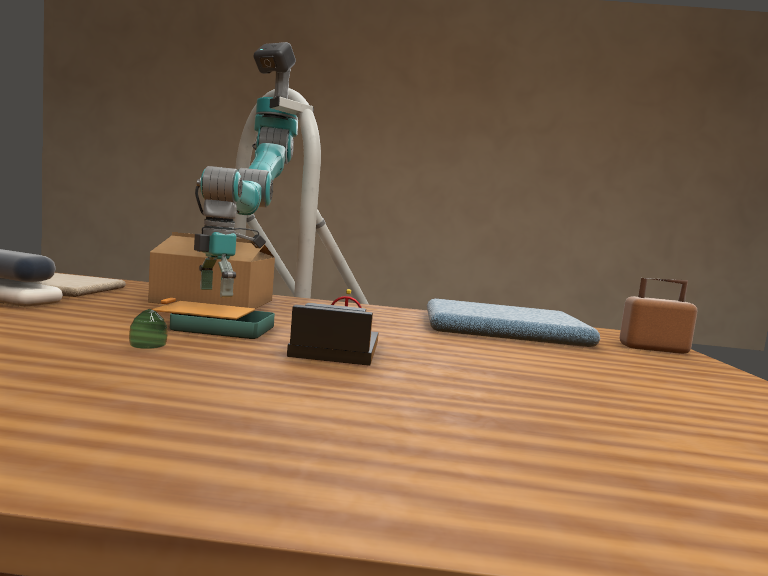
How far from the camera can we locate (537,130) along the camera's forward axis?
5.662 m

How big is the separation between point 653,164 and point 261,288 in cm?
571.7

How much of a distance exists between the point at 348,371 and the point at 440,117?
5.402 meters

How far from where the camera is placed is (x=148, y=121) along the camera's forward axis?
591.1 cm

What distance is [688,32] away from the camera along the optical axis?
545.2 centimetres

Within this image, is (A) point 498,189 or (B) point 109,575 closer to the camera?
(B) point 109,575

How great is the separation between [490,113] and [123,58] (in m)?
4.453

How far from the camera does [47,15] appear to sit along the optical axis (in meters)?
5.838

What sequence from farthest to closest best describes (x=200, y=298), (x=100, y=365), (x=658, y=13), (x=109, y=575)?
1. (x=658, y=13)
2. (x=200, y=298)
3. (x=100, y=365)
4. (x=109, y=575)

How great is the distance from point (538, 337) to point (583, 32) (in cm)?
561.8

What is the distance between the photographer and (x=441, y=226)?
5850mm

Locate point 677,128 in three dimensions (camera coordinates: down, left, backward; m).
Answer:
(-1.835, -3.377, -5.572)

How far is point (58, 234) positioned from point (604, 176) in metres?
6.753

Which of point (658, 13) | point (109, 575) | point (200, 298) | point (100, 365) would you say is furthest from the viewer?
point (658, 13)

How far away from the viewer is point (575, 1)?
5483 millimetres

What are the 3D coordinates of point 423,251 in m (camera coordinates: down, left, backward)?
(-0.444, -0.481, -5.896)

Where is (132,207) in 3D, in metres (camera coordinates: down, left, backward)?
(-1.004, 3.137, -6.042)

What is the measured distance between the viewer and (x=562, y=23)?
5.517 m

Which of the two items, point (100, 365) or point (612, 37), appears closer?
point (100, 365)

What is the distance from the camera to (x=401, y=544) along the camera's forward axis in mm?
372

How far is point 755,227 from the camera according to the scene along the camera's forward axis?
222.20 inches

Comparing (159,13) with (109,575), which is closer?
(109,575)

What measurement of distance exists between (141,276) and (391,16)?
172.77 inches
